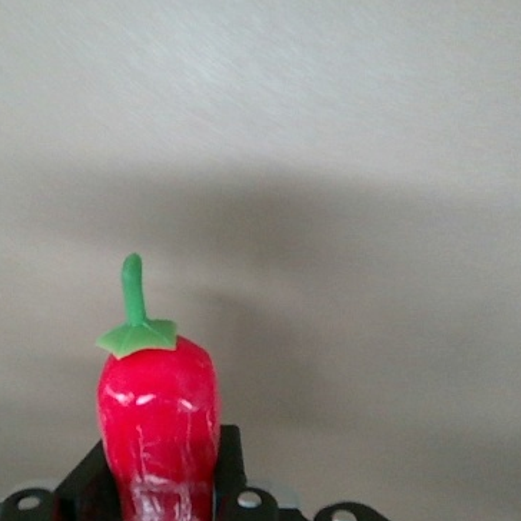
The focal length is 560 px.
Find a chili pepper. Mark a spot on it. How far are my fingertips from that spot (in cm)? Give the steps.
Where the fingertips would meet: at (168, 456), depth ≈ 16.4 cm
Chili pepper: at (156, 434), depth ≈ 12.8 cm
Ahead = object depth − fingertip depth = 12.8 − 16.4 = -3.6 cm
Right of the fingertips ≈ 0.0 cm
Down from the fingertips ≈ -1.9 cm
Straight-line distance = √(ahead² + right² + down²) = √((-3.6)² + 0.0² + (-1.9)²) = 4.1 cm
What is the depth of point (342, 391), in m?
0.23
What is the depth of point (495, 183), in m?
0.21
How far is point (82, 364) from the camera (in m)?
0.24
